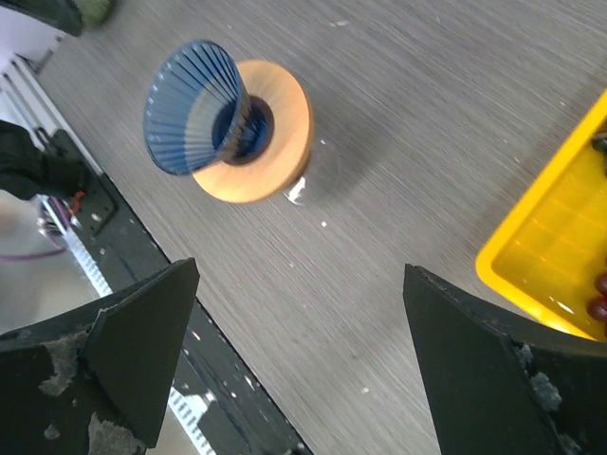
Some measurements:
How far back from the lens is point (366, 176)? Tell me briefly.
It's 41.5 centimeters away.
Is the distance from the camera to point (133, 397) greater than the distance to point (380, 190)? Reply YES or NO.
NO
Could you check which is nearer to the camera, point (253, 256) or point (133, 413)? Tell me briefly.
Should be point (133, 413).
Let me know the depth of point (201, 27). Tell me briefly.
52.2 centimeters.
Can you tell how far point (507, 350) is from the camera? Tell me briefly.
Close to 7.4 centimeters.
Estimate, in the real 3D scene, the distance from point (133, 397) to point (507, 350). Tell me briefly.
It's about 9.2 centimeters.
